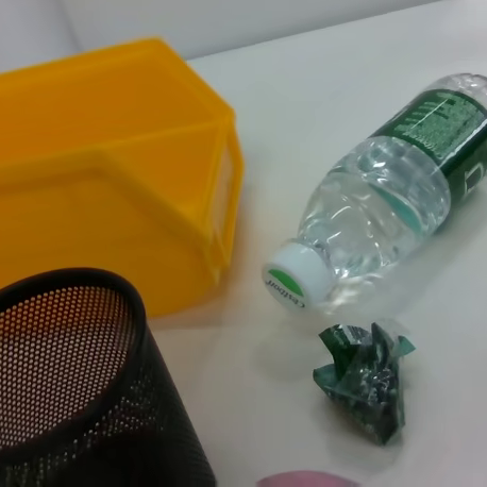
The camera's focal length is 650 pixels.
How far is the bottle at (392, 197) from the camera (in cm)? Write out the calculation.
Actual span: about 5.8 cm
Opposite edges: (352, 151), (428, 237)
Span in the image = sqrt((428 - 352)^2 + (237 - 151)^2) = 115 px
Depth = focal length * actual span / span in the image = 650 * 5.8 / 115 = 32.8 cm
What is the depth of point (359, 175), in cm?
32.0
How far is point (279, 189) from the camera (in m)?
0.44
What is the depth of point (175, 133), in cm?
41.1
